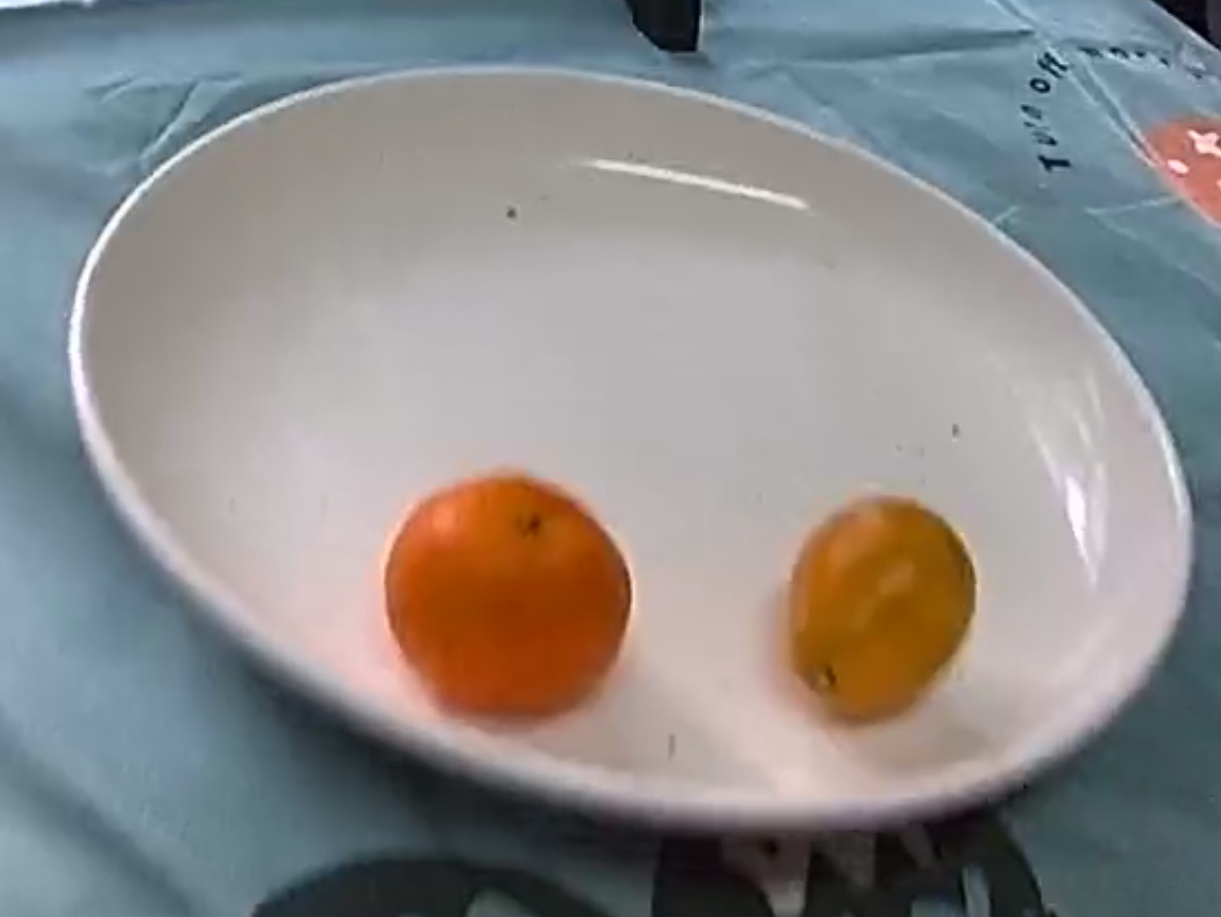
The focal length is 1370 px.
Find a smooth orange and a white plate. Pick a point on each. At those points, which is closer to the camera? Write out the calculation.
Smooth orange: pixel (500, 576), depth ≈ 23.4 cm
White plate: pixel (671, 305), depth ≈ 35.8 cm
Comparison: 23.4 < 35.8
Answer: smooth orange
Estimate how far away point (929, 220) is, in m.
0.364
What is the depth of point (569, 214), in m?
0.379
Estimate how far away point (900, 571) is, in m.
0.241
